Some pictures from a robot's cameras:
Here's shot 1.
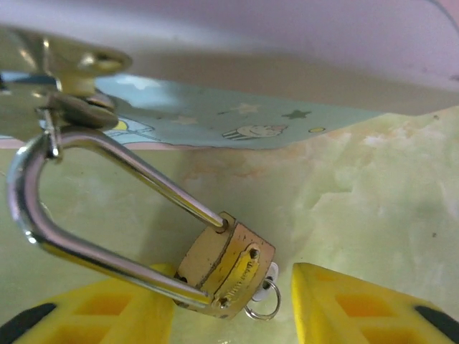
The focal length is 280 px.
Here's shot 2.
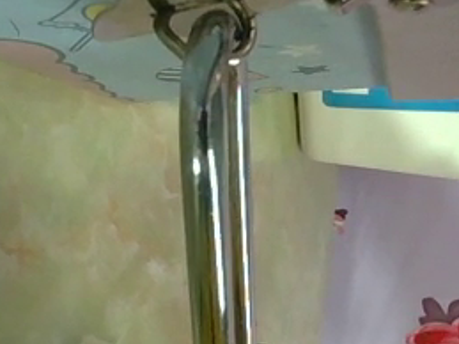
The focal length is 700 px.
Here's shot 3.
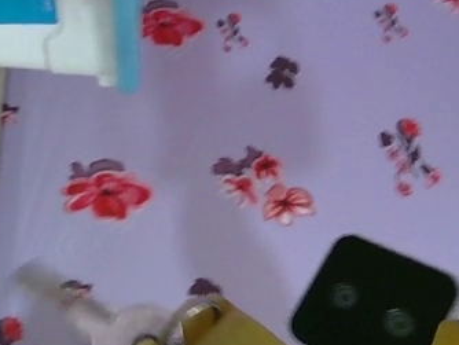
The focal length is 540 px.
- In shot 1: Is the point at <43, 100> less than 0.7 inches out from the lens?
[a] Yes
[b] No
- b
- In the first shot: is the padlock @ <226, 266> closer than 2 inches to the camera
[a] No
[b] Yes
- a
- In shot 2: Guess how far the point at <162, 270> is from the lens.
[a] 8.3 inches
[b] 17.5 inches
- a
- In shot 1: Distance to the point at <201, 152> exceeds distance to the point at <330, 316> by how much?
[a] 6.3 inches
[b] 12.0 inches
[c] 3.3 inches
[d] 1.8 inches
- d
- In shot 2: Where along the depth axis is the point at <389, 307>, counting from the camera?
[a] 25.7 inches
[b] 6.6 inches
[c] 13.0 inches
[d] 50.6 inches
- a
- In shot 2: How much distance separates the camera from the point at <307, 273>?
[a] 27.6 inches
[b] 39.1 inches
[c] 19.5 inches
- c
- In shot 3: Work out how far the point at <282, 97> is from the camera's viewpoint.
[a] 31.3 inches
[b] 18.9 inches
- a
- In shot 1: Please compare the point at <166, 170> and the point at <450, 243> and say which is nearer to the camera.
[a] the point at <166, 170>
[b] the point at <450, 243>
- a
